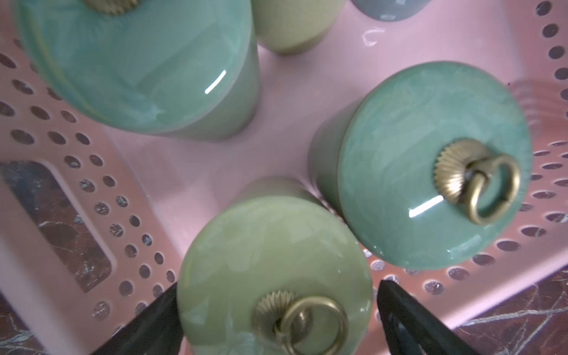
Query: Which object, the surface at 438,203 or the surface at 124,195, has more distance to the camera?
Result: the surface at 124,195
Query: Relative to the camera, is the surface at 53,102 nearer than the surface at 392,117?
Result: no
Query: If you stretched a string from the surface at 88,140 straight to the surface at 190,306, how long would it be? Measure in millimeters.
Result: roughly 132 mm
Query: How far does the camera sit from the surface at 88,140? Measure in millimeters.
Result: roughly 134 mm
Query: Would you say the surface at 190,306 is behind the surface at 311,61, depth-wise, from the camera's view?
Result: no
